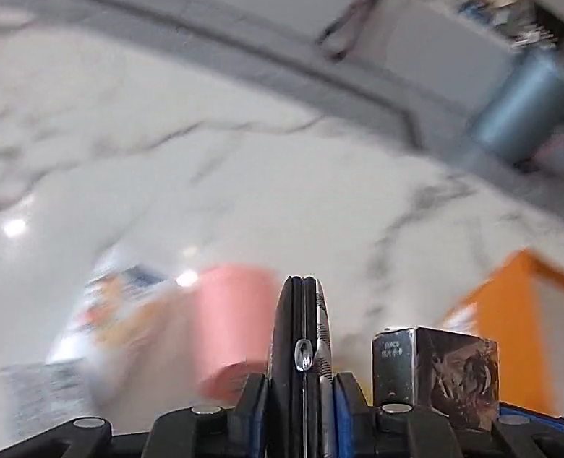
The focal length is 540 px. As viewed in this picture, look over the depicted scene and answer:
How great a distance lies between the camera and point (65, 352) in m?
0.278

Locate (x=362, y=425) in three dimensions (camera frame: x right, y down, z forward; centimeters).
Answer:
(1.6, 3.9, 10.1)

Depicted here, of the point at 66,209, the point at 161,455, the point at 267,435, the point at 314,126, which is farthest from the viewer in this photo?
the point at 314,126

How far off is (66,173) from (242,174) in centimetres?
15.7

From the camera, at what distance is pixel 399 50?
5.771 feet

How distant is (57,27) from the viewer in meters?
0.515

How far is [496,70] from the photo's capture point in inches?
70.19

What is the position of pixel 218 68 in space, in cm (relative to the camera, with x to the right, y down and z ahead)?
(-17.2, -42.9, 139.0)

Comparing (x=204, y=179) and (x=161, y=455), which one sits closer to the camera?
(x=161, y=455)

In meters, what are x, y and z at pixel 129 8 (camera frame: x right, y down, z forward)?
(-0.444, -0.639, 1.424)

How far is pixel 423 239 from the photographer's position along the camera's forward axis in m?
0.530

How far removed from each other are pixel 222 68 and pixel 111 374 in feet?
4.038

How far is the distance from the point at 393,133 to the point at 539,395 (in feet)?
4.414

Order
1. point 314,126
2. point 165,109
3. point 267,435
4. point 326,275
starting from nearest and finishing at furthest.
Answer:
point 267,435 → point 326,275 → point 165,109 → point 314,126

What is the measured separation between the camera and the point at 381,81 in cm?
177.3

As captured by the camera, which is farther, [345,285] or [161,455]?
[345,285]

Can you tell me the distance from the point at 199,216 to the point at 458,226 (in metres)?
0.302

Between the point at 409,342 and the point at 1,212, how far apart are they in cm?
29.6

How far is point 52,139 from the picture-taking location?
41.0 cm

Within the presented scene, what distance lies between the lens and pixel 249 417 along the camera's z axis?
0.344 feet

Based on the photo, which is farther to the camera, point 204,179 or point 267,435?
point 204,179

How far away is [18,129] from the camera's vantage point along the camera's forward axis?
15.79 inches

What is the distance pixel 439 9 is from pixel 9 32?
1.523 m
